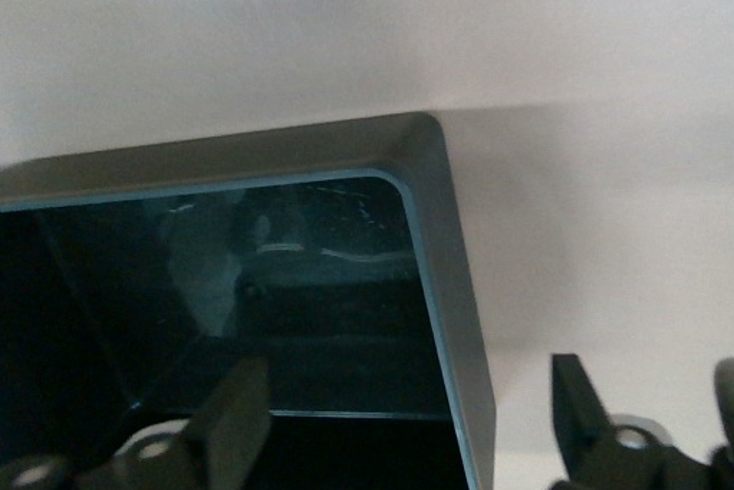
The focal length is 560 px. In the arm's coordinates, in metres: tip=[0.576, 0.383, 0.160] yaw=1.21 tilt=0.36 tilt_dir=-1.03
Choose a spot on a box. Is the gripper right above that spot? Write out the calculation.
Box: pixel (303, 247)
Spot straight below the gripper: (490, 161)
Error right in the picture ≈ -0.116 m
Error up in the picture ≈ -0.063 m
Picture right, in the arm's axes = (cos(yaw), sin(yaw)) = (cos(1.21), sin(1.21)) = (0.353, 0.936)
Picture up, in the arm's axes = (-sin(yaw), cos(yaw)) = (-0.936, 0.353)
Move = error right · picture right + error up · picture up = -0.116 · (0.353, 0.936) + (-0.063) · (-0.936, 0.353) = (0.018, -0.131) m
Goal = tip + move = (0.576, 0.383) + (0.018, -0.131) = (0.594, 0.252) m
Distance to move = √(0.018² + (-0.131)²) = 0.132 m
Lined up (within 0.02 m)? 0.132 ≥ 0.02, so no
